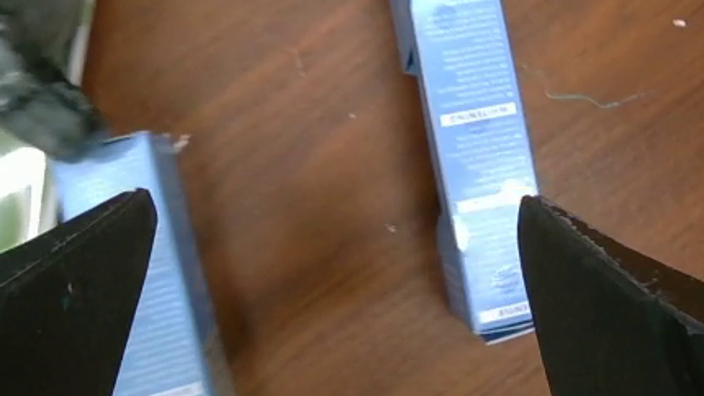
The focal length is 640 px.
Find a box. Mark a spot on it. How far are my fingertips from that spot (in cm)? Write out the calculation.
Where the fingertips would meet: pixel (333, 209), depth ≈ 14.8 cm
Box: pixel (451, 31), depth ≈ 22.3 cm
Forward = object depth − fingertip depth = 22.3 − 14.8 = 7.5 cm
Right of the fingertips ≈ 3.7 cm
Down from the fingertips ≈ -4.9 cm
Straight-line distance = √(forward² + right² + down²) = √(7.5² + 3.7² + (-4.9)²) = 9.7 cm
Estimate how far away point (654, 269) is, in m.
0.097
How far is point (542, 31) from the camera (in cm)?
26.6
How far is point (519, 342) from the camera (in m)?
0.254
